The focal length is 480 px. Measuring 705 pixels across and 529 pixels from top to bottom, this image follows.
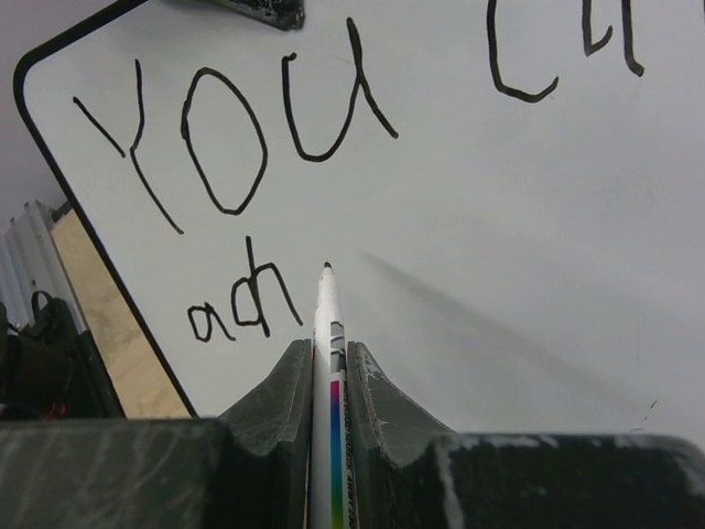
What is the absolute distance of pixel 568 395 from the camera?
23.3 cm

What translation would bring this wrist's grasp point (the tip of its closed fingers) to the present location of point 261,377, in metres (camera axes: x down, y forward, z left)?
(0.039, 0.133, 0.048)

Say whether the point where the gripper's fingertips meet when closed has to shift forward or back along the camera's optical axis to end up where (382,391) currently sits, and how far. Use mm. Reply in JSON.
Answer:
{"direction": "back", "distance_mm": 48}

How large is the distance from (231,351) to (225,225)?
80 mm

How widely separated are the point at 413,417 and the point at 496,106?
5.65 inches

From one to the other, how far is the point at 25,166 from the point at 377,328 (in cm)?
59.3

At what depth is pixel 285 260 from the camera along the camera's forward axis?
0.796 ft

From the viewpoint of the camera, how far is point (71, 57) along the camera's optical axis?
0.219 metres

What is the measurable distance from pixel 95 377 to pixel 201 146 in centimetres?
34.3

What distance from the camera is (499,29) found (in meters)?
0.178

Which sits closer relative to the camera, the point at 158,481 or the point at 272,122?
the point at 158,481

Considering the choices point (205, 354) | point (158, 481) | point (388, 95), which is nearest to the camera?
point (158, 481)

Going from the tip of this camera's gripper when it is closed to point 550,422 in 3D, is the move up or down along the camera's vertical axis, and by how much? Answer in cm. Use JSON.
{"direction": "down", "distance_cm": 5.0}

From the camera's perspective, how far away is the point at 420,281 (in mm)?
229

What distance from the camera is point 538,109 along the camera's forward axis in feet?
0.612

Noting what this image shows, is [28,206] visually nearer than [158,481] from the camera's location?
No

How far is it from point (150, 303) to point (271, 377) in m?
0.198

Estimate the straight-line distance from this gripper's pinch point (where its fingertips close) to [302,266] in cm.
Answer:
9.9

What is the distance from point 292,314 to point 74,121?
147 mm

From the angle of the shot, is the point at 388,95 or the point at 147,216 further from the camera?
the point at 147,216

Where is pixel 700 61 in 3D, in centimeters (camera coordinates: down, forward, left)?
(-7.1, 16.9, -12.1)

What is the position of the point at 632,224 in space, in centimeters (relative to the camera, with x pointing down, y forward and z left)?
(-1.6, 19.6, -11.4)

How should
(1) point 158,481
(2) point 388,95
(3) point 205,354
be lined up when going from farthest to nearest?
1. (3) point 205,354
2. (2) point 388,95
3. (1) point 158,481

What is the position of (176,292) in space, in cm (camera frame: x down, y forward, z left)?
(1.6, 26.9, 10.0)

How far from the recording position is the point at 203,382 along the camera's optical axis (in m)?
0.295

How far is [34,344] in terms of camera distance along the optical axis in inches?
17.39

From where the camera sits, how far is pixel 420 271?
22.7 cm
